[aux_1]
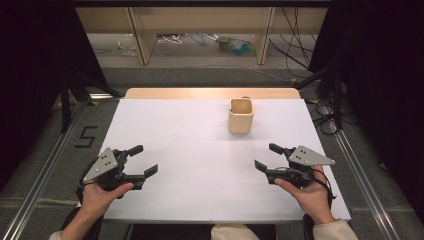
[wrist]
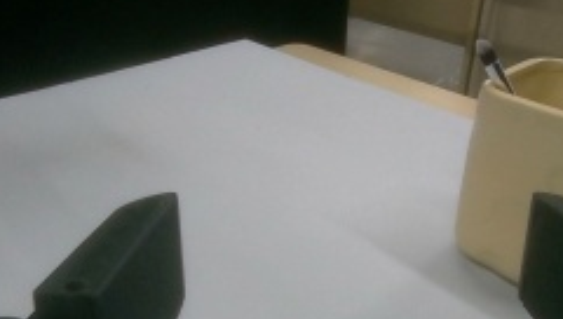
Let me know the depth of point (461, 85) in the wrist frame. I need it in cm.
174.0 centimeters
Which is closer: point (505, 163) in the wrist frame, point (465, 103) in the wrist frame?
Point (505, 163) in the wrist frame
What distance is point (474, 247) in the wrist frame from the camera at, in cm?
30.1 centimeters
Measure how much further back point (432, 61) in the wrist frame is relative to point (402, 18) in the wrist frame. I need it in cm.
44.1 centimeters
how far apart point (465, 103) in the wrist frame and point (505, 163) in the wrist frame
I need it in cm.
32.1 centimeters
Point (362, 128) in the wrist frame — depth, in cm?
47.2 centimeters
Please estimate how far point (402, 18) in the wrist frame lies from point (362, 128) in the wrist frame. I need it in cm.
145.4 centimeters
